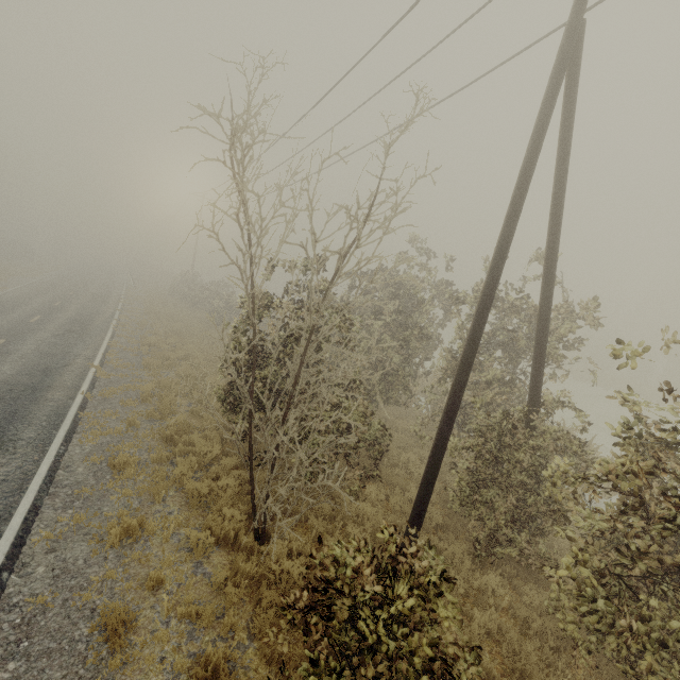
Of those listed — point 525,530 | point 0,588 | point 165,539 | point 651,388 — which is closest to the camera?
point 0,588

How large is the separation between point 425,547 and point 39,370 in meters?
14.9

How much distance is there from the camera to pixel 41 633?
4.79 meters

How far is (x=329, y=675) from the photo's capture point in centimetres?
358

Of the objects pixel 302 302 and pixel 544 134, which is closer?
pixel 544 134

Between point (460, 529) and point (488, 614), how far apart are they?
237 cm

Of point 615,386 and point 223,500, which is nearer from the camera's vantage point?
point 223,500

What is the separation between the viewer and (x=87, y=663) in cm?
452

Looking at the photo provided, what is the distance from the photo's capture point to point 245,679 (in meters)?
4.65

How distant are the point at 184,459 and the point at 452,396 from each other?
7.04 meters

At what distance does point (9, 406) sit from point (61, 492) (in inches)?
182

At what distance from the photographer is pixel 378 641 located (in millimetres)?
3717

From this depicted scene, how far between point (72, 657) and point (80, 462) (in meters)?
4.93

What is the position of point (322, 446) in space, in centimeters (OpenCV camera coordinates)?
(-37, 226, 721)

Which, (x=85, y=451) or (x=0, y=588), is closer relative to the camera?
(x=0, y=588)

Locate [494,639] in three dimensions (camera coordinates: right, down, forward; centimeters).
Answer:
(281, 543, 618)

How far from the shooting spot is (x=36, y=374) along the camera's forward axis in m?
12.4

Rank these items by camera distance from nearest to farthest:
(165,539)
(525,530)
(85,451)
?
(165,539) < (525,530) < (85,451)

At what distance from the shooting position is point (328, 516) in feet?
27.3

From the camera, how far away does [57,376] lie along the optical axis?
1258 centimetres

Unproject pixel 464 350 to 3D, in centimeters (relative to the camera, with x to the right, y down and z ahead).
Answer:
(236, 19, 641)

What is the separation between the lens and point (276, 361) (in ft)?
31.3

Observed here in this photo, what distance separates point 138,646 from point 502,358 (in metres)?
10.9
